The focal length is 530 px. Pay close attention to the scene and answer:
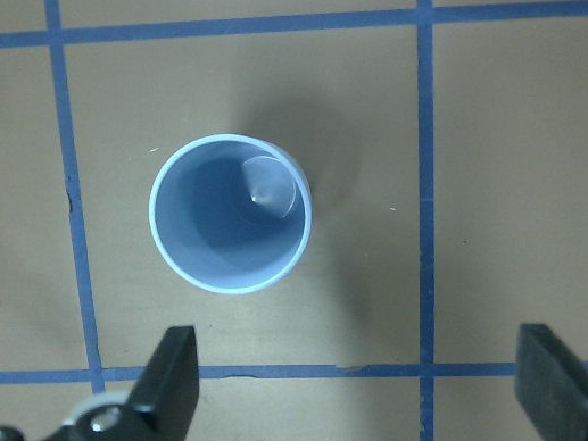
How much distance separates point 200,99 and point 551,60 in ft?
0.737

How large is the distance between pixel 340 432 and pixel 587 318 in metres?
0.188

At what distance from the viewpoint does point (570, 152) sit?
1.090ft

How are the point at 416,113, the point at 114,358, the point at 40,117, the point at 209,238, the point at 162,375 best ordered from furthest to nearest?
the point at 114,358 → the point at 40,117 → the point at 416,113 → the point at 209,238 → the point at 162,375

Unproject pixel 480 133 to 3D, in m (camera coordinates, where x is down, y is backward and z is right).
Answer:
(-0.056, -0.336, 0.120)

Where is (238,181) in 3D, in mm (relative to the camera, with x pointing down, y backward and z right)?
(-26, -359, -37)

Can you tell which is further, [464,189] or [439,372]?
[439,372]

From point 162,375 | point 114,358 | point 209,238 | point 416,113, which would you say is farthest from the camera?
point 114,358

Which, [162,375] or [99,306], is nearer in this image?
[162,375]

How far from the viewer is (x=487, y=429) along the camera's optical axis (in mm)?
373

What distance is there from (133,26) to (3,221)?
0.164 meters

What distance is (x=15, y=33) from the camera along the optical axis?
35.7 centimetres

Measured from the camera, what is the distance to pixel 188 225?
0.970 ft

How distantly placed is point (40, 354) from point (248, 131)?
0.225 m

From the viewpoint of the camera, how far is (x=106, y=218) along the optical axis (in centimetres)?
37.4

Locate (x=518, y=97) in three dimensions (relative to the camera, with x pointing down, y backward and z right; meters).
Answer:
(-0.078, -0.330, 0.142)

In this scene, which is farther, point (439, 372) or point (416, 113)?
point (439, 372)

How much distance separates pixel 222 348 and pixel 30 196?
0.171 m

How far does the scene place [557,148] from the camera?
0.333m

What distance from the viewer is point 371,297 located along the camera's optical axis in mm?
364

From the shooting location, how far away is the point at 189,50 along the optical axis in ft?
1.137

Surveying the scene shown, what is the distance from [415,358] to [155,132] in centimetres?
23.6

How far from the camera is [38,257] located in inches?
15.13
